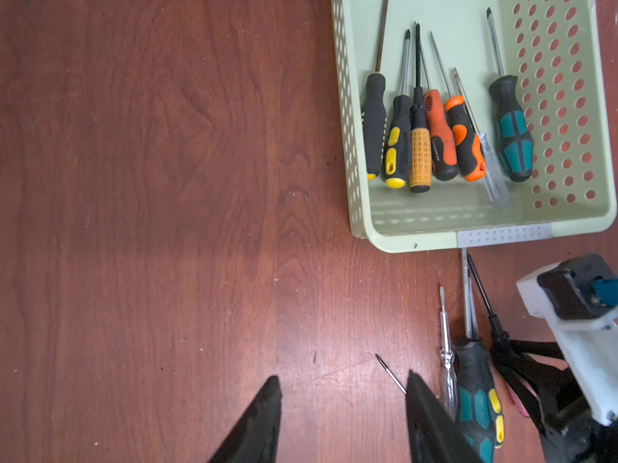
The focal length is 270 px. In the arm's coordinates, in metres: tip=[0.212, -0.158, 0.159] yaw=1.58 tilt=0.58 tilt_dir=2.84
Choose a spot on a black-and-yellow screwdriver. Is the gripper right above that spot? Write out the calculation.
Black-and-yellow screwdriver: at (397, 159)
Going straight down, the gripper lands at: (310, 308)
Offset right in the picture ≈ 0.074 m
Offset up in the picture ≈ 0.124 m
Picture right, in the arm's axes = (cos(yaw), sin(yaw)) = (cos(1.58), sin(1.58)) = (-0.009, 1.000)
Picture up, in the arm's axes = (-sin(yaw), cos(yaw)) = (-1.000, -0.009)
Move = offset right × picture right + offset up × picture up = 0.074 × (-0.009, 1.000) + 0.124 × (-1.000, -0.009) = (-0.125, 0.073) m
New position = tip + move = (0.212, -0.158) + (-0.125, 0.073) = (0.087, -0.085) m
Distance to move = √((-0.125)² + 0.073²) = 0.145 m
Lined up (within 0.02 m)? 0.145 ≥ 0.02, so no
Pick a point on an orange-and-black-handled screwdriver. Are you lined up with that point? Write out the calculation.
Orange-and-black-handled screwdriver: at (471, 161)
Going straight down, the gripper lands at: (310, 308)
Offset right in the picture ≈ 0.152 m
Offset up in the picture ≈ 0.130 m
Picture right, in the arm's axes = (cos(yaw), sin(yaw)) = (cos(1.58), sin(1.58)) = (-0.009, 1.000)
Picture up, in the arm's axes = (-sin(yaw), cos(yaw)) = (-1.000, -0.009)
Move = offset right × picture right + offset up × picture up = 0.152 × (-0.009, 1.000) + 0.130 × (-1.000, -0.009) = (-0.131, 0.151) m
New position = tip + move = (0.212, -0.158) + (-0.131, 0.151) = (0.081, -0.007) m
Distance to move = √((-0.131)² + 0.151²) = 0.200 m
Lined up (within 0.02 m)? 0.200 ≥ 0.02, so no
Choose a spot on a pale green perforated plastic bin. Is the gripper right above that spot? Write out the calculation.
Pale green perforated plastic bin: at (563, 202)
Going straight down, the gripper lands at: (310, 308)
Offset right in the picture ≈ 0.226 m
Offset up in the picture ≈ 0.089 m
Picture right, in the arm's axes = (cos(yaw), sin(yaw)) = (cos(1.58), sin(1.58)) = (-0.009, 1.000)
Picture up, in the arm's axes = (-sin(yaw), cos(yaw)) = (-1.000, -0.009)
Move = offset right × picture right + offset up × picture up = 0.226 × (-0.009, 1.000) + 0.089 × (-1.000, -0.009) = (-0.091, 0.225) m
New position = tip + move = (0.212, -0.158) + (-0.091, 0.225) = (0.121, 0.067) m
Distance to move = √((-0.091)² + 0.225²) = 0.243 m
Lined up (within 0.02 m)? 0.243 ≥ 0.02, so no
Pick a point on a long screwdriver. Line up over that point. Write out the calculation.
Long screwdriver: at (515, 141)
Going straight down, the gripper lands at: (310, 308)
Offset right in the picture ≈ 0.198 m
Offset up in the picture ≈ 0.149 m
Picture right, in the arm's axes = (cos(yaw), sin(yaw)) = (cos(1.58), sin(1.58)) = (-0.009, 1.000)
Picture up, in the arm's axes = (-sin(yaw), cos(yaw)) = (-1.000, -0.009)
Move = offset right × picture right + offset up × picture up = 0.198 × (-0.009, 1.000) + 0.149 × (-1.000, -0.009) = (-0.151, 0.197) m
New position = tip + move = (0.212, -0.158) + (-0.151, 0.197) = (0.061, 0.039) m
Distance to move = √((-0.151)² + 0.197²) = 0.248 m
Lined up already (within 0.02 m)? 0.248 ≥ 0.02, so no
